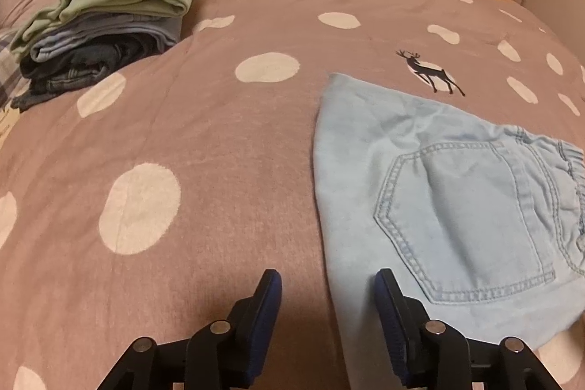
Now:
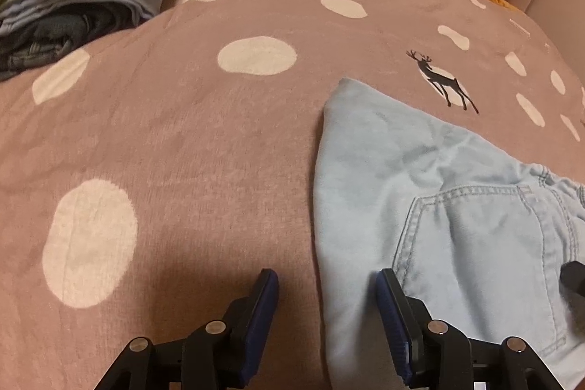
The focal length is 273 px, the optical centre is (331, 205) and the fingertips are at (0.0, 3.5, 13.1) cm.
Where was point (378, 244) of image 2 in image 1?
[366, 187]
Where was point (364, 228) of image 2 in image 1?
[353, 176]
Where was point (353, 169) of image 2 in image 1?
[341, 135]
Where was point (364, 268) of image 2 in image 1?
[354, 203]
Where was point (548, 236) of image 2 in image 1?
[521, 179]
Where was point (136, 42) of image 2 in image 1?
[165, 65]
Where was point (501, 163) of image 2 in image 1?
[471, 124]
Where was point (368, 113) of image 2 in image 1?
[349, 95]
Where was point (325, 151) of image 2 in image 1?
[319, 125]
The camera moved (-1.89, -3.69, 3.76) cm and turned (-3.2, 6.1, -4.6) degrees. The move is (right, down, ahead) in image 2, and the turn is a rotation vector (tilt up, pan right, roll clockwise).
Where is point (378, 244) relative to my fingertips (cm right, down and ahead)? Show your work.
In image 1: (366, 187)
Lens distortion: small
Without the rotation = (366, 187) rotated by (3.2, -6.1, 4.6) degrees = (339, 174)
Disparity in y = 174 - 244 = -70 px
Pixels from centre = 174 - 205 = -31 px
Depth = (focal length · move down - pixels from centre · move ahead) / disparity = (273 · (-3.69) - (-31) · 3.76) / (-70) = (-1007.37 - (-116.56)) / (-70) = -890.81 / (-70) = 12.7 cm
Right of the camera = (x - centre x) · depth / focal length = (378 - 331) · 12.7 / 273 = 2.2 cm
Down from the camera = (y - centre y) · depth / focal length = (244 - 205) · 12.7 / 273 = 1.8 cm
From the fingertips = (right, down, depth) - fingertips = (2.2, 1.8, 12.7) - (0.0, 3.5, 13.1) = (2.2, -1.7, -0.4) cm
Between the fingers? maybe
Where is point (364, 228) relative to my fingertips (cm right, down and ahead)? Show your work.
In image 1: (353, 176)
Lens distortion: small
Without the rotation = (353, 176) rotated by (3.2, -6.1, 4.6) degrees = (327, 161)
Disparity in y = 161 - 228 = -67 px
Pixels from centre = 161 - 205 = -44 px
Depth = (focal length · move down - pixels from centre · move ahead) / disparity = (273 · (-3.69) - (-44) · 3.76) / (-67) = (-1007.37 - (-165.44)) / (-67) = -841.93 / (-67) = 12.6 cm
Right of the camera = (x - centre x) · depth / focal length = (364 - 331) · 12.6 / 273 = 1.5 cm
Down from the camera = (y - centre y) · depth / focal length = (228 - 205) · 12.6 / 273 = 1.1 cm
From the fingertips = (right, down, depth) - fingertips = (1.5, 1.1, 12.6) - (0.0, 3.5, 13.1) = (1.5, -2.4, -0.5) cm
Between the fingers? no
